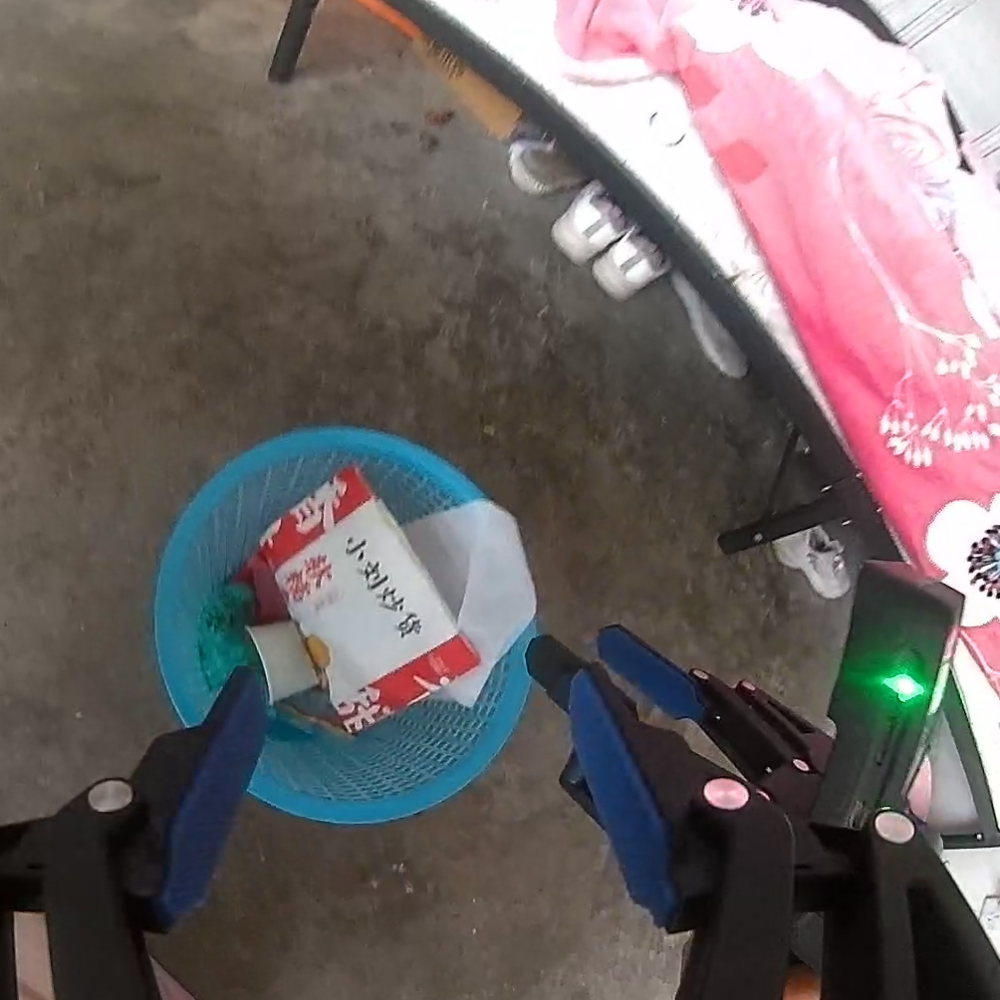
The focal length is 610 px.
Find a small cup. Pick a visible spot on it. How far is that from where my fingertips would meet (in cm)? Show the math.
Where the fingertips would meet: pixel (420, 686), depth ≈ 13.1 cm
Small cup: pixel (284, 655), depth ≈ 47.0 cm
Forward = object depth - fingertip depth = 47.0 - 13.1 = 33.9 cm
Right of the fingertips ≈ -10.9 cm
Down from the fingertips ≈ 6.7 cm
Distance = √(forward² + right² + down²) = √(33.9² + (-10.9)² + 6.7²) = 36.2 cm
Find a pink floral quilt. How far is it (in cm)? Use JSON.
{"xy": [867, 222], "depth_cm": 42.6}
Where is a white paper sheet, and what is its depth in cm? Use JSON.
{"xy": [498, 571], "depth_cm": 44.0}
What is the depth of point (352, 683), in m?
0.460
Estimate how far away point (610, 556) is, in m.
0.772
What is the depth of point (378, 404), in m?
0.687
